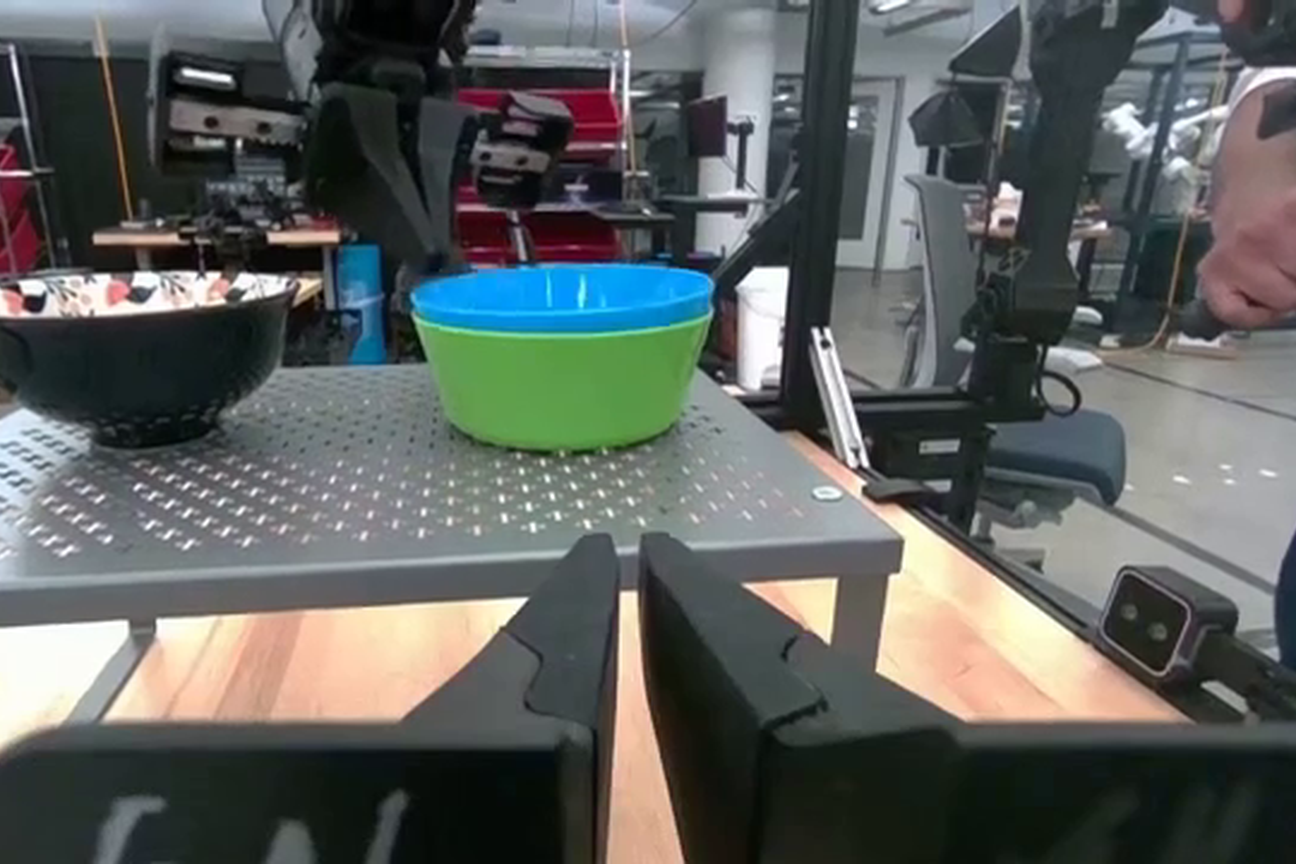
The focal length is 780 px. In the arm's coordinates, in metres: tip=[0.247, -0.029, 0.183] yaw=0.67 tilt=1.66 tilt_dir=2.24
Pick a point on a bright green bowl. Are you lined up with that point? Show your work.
Bright green bowl: at (560, 382)
Where the gripper would land, going straight down: (621, 849)
Gap right in the picture ≈ -0.011 m
Gap up in the picture ≈ 0.165 m
Picture right, in the arm's axes = (cos(yaw), sin(yaw)) = (cos(0.67), sin(0.67)) = (0.784, 0.621)
Picture up, in the arm's axes = (-sin(yaw), cos(yaw)) = (-0.621, 0.784)
Move = gap right × picture right + gap up × picture up = -0.011 × (0.784, 0.621) + 0.165 × (-0.621, 0.784) = (-0.111, 0.123) m
Target = tip + move = (0.247, -0.029) + (-0.111, 0.123) = (0.136, 0.094) m
Distance to move = √((-0.111)² + 0.123²) = 0.166 m
Lined up (within 0.02 m)? 0.166 ≥ 0.02, so no
